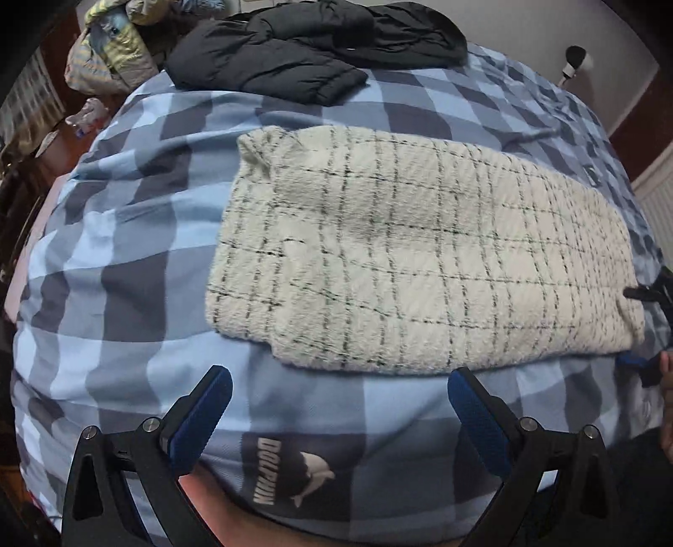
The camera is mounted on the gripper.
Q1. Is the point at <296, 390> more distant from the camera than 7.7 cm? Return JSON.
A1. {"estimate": true}

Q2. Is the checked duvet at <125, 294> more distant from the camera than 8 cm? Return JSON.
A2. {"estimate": true}

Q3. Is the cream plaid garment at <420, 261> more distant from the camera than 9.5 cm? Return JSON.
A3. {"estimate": true}

